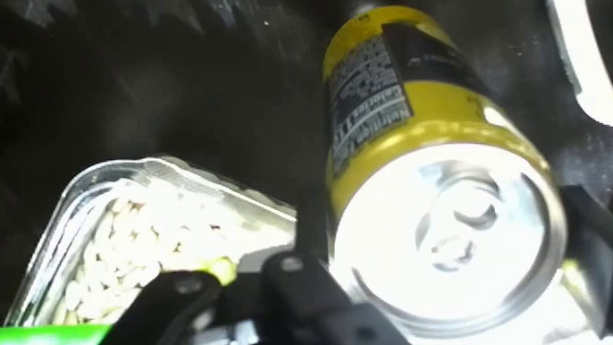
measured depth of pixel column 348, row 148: 16.8 centimetres
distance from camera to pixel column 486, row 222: 15.8 centimetres
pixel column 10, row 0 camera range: 28.5 centimetres
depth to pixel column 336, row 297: 11.0 centimetres
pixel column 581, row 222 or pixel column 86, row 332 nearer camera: pixel column 581, row 222
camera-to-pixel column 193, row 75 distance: 30.1 centimetres
